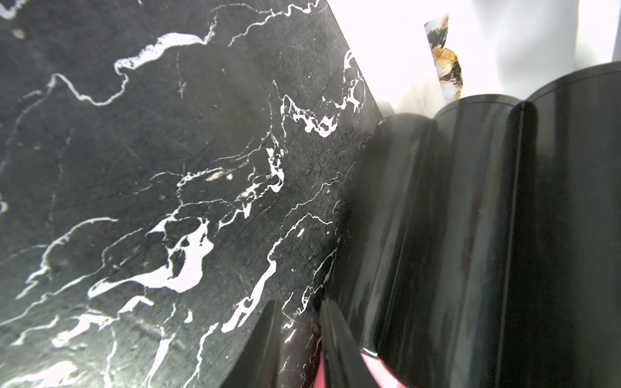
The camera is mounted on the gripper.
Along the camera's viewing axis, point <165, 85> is 12 centimeters out.
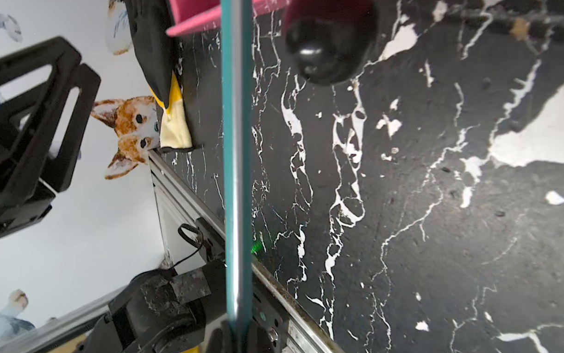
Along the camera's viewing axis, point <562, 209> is 15 centimeters out.
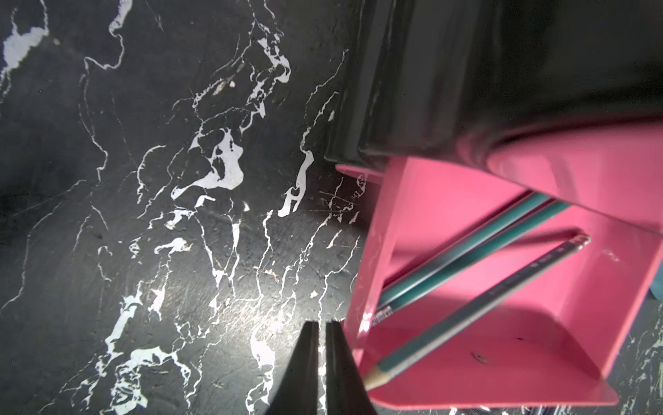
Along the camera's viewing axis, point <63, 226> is 15 centimeters out.
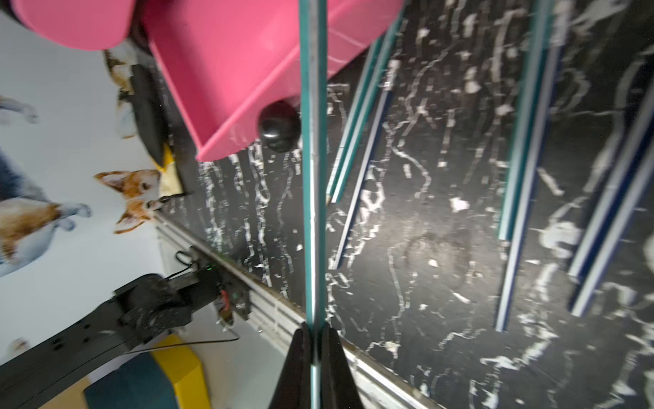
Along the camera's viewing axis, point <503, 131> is 15 centimeters out.
